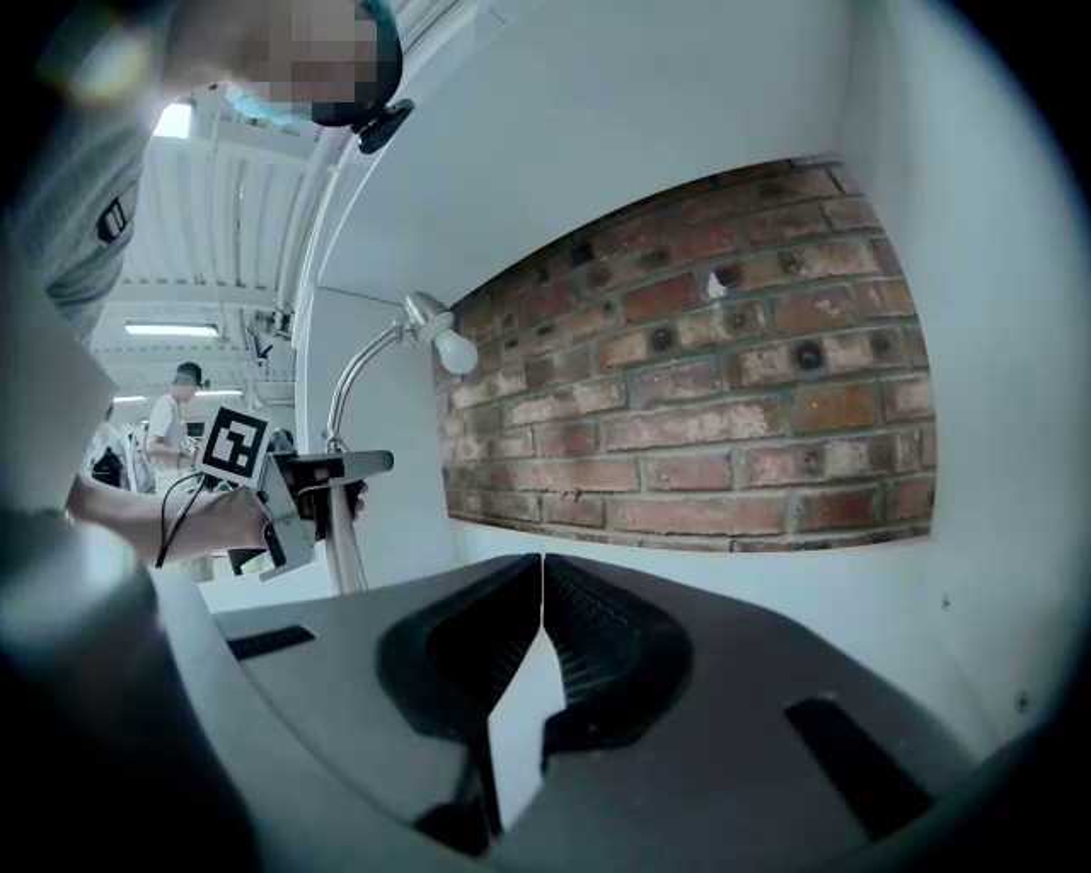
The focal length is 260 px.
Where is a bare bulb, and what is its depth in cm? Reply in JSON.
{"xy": [456, 350], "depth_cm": 30.9}
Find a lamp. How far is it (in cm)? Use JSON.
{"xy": [430, 323], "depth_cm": 29.3}
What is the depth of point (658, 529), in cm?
32.3
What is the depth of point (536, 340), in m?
0.425
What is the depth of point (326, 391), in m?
0.310
